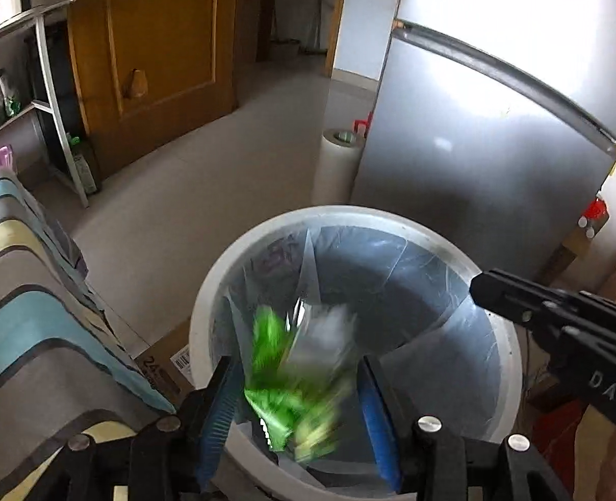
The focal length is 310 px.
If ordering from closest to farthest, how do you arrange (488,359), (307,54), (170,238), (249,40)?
(488,359) → (170,238) → (249,40) → (307,54)

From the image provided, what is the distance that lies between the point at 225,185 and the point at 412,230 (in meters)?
0.904

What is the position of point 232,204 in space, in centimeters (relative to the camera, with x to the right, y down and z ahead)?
(-24.6, -15.4, 100.4)

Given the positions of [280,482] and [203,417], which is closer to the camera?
[203,417]

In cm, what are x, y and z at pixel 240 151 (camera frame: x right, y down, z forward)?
(-27.6, -41.4, 124.2)

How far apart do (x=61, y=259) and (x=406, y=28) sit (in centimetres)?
67.8

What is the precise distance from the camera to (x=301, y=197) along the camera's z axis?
1.078 m

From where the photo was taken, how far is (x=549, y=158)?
426mm

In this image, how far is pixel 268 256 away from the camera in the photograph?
25.8cm

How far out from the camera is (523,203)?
0.505 m

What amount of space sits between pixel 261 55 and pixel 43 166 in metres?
2.146

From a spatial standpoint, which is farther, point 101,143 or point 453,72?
point 101,143

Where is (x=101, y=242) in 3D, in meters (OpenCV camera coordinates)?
(-0.631, -0.039, 0.817)

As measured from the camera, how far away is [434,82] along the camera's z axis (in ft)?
1.587

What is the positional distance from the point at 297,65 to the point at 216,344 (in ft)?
9.363

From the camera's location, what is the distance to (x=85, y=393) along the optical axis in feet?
0.363

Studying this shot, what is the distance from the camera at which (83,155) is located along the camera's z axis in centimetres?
85.1

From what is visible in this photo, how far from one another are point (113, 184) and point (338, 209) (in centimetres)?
107.2

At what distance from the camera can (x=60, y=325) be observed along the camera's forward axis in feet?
0.457

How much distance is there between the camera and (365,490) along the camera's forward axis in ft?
0.535

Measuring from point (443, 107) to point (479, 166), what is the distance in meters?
0.129

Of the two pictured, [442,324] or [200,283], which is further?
[200,283]

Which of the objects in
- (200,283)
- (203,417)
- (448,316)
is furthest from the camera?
(200,283)
